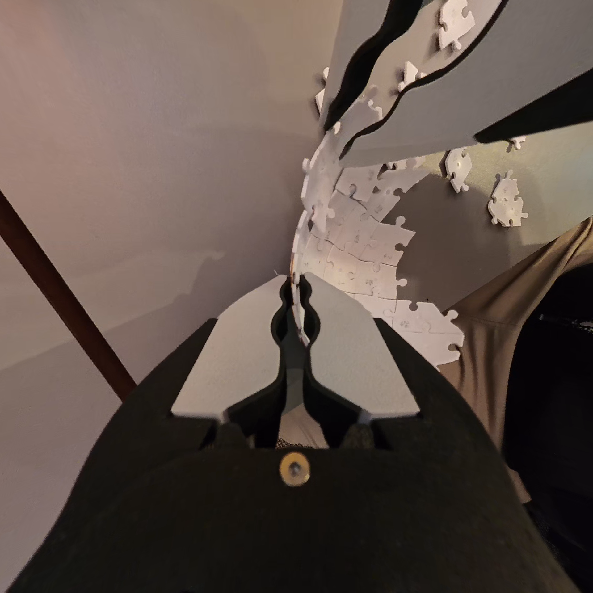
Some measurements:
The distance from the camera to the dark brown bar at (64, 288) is 12.8 centimeters.
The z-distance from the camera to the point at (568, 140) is 25.6 centimeters.
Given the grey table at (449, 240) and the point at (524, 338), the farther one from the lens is the point at (524, 338).
